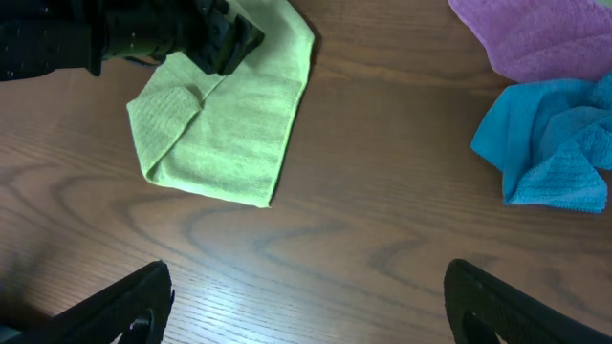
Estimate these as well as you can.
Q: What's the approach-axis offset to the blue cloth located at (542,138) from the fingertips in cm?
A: 20.7 centimeters.
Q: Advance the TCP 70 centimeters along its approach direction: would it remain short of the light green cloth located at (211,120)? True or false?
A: False.
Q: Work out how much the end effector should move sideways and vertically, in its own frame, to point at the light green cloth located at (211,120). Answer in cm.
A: 12.3 centimeters to the left, then 4.0 centimeters down.
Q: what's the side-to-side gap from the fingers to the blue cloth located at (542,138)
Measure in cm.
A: 22.5 centimeters to the right.
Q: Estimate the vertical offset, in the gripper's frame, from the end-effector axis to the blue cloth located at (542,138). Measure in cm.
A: 2.2 centimeters down.
